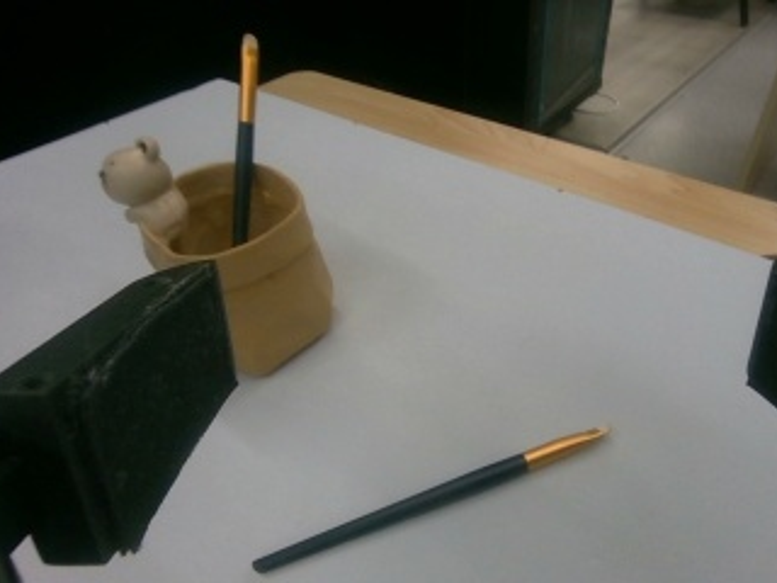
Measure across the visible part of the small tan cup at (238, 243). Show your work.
True size ~ 9.9 cm
Opposite edges: (182, 175), (316, 336)
Size in the image = sqrt((316 - 182)**2 + (336 - 175)**2) = 209 px
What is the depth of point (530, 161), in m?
0.440
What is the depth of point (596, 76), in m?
2.008
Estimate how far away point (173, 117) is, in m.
0.483
